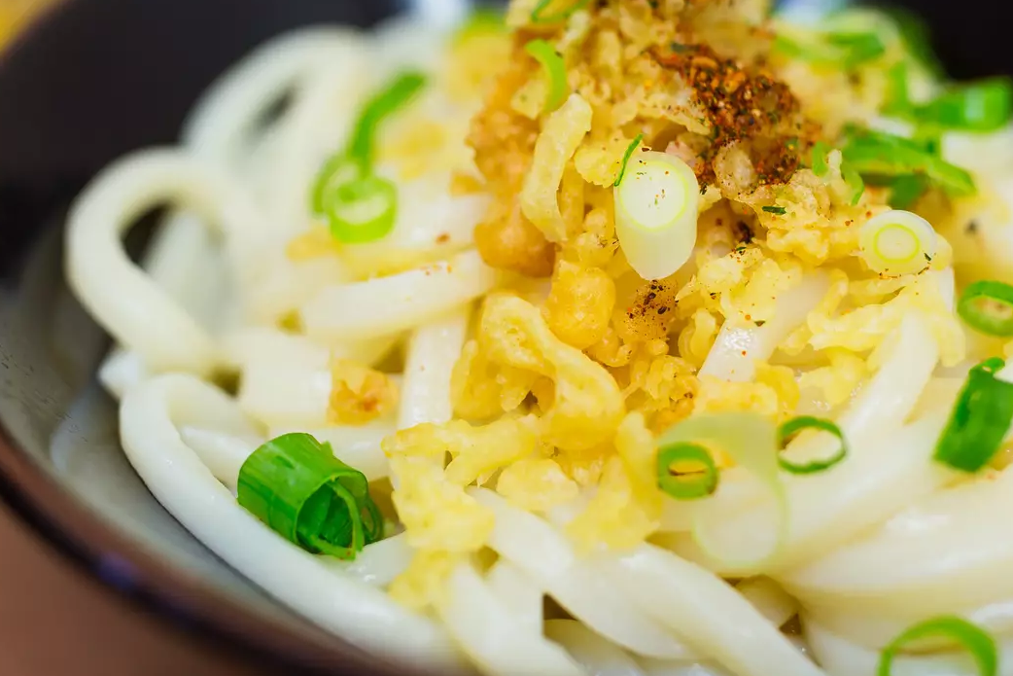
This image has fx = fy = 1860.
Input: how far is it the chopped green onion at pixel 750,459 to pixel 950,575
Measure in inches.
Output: 1.0 in
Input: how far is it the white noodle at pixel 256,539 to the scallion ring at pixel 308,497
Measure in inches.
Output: 0.3 in
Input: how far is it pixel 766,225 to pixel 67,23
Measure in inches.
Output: 4.0 in
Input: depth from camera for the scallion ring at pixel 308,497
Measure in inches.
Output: 8.0 in
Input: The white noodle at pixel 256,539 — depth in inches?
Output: 7.9 in
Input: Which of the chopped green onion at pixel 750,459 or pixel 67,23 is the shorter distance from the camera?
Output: the chopped green onion at pixel 750,459
